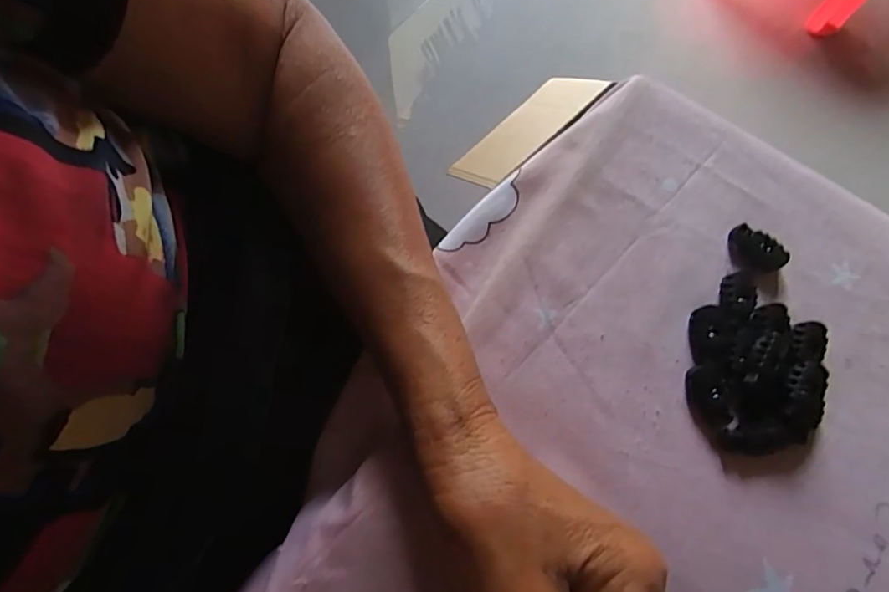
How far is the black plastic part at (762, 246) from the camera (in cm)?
25.4
